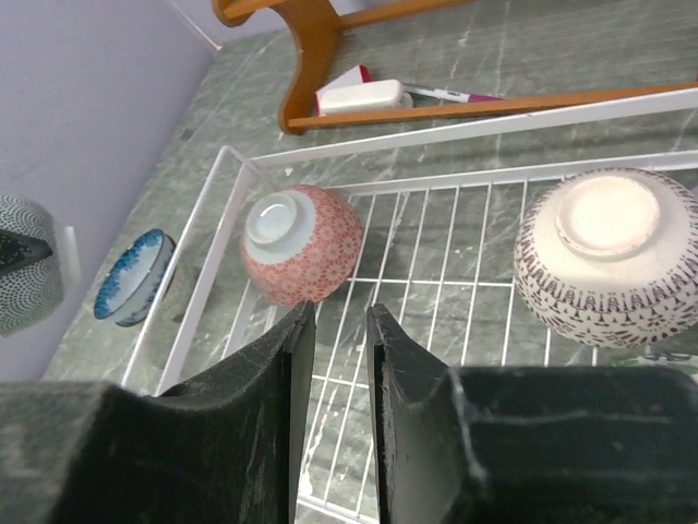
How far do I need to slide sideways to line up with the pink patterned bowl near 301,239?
4.2 centimetres left
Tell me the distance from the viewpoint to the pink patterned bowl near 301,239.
34.4 centimetres
